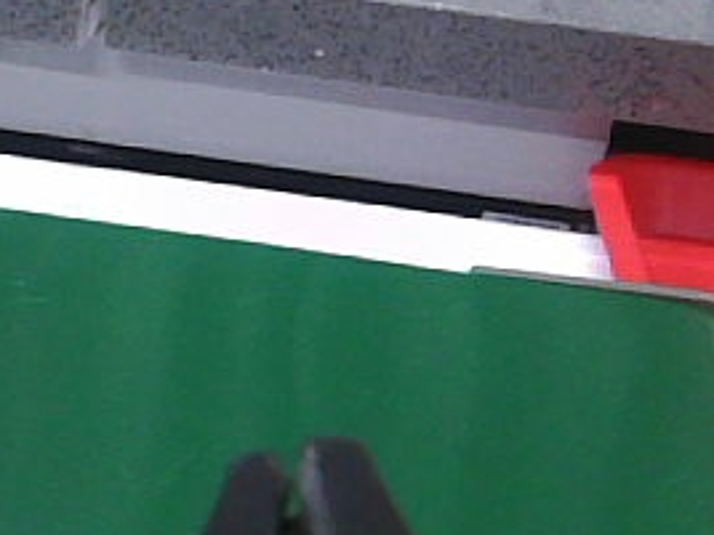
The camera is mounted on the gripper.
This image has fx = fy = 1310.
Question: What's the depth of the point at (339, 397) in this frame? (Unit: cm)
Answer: Roughly 32.5 centimetres.

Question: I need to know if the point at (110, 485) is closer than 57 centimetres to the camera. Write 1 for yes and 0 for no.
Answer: 1

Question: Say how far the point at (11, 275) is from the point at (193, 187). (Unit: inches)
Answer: Roughly 8.5 inches.

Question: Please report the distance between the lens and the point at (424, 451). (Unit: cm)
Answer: Roughly 31.1 centimetres.

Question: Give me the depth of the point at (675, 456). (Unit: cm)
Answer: Roughly 32.4 centimetres.

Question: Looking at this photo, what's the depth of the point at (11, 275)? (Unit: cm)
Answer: Roughly 35.2 centimetres.

